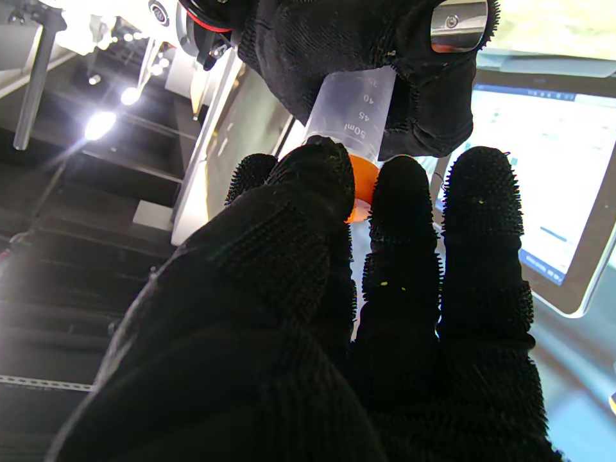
Query: I'm trying to tell which is farther from the camera, the spot at (158, 196) or the spot at (575, 190).
Result: The spot at (158, 196)
Query: Range to the spot at (518, 29)? In m, please. Roughly is fine.
Result: 0.53 m
Query: Estimate the real-world distance between the spot at (237, 142) and the spot at (115, 161). In m, please. Roughly is fine.
Result: 2.64 m
Query: what depth is the spot at (495, 118) at
In m, please. Roughly is fine.
Result: 0.74 m
Query: Need the closer of the spot at (115, 161) and the spot at (579, 258) to the camera.
Result: The spot at (579, 258)
Query: distance camera the spot at (237, 142)
In m, please. Roughly is fine.
Result: 1.88 m
